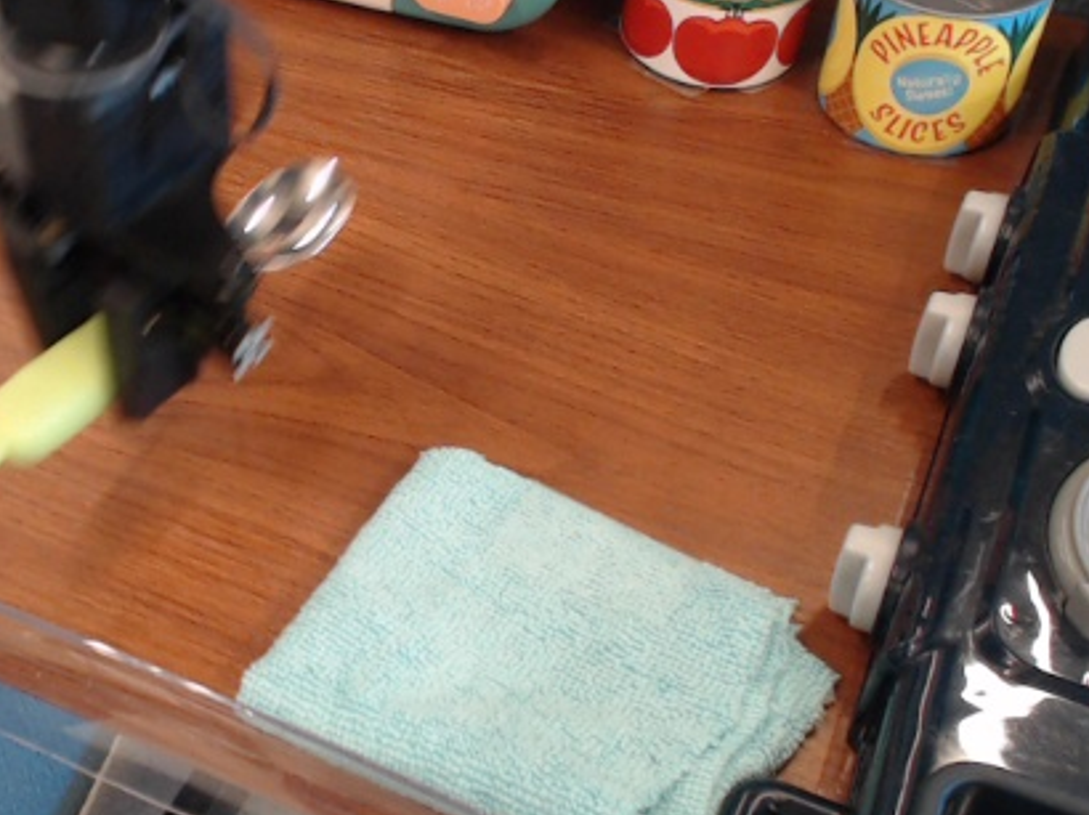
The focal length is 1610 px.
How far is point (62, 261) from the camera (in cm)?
41.8
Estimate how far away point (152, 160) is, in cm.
38.2
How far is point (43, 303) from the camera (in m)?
0.42
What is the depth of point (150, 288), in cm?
38.8
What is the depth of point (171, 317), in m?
0.40
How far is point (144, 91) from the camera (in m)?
0.37
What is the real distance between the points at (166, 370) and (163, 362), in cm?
1.8
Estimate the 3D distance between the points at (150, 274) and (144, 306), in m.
0.009
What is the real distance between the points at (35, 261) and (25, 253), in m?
0.004
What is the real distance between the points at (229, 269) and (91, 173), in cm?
3.9
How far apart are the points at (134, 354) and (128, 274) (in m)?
0.02
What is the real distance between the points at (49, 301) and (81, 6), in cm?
10.1
